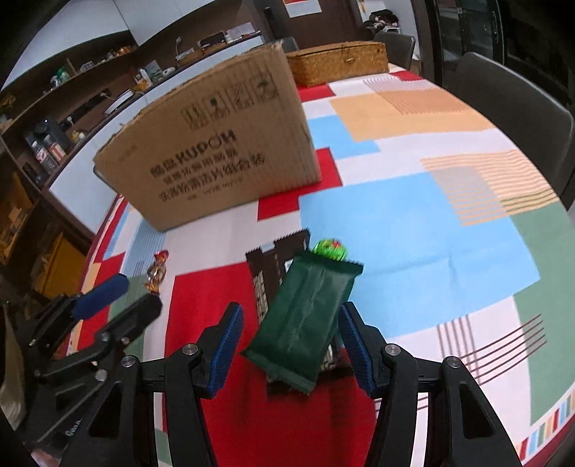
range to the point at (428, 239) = 164mm
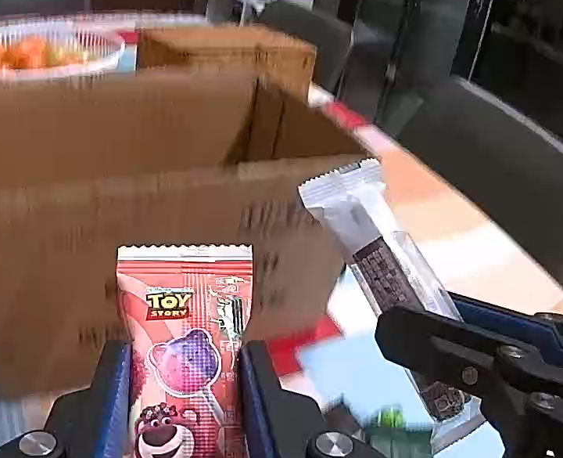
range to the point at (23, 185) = 313mm
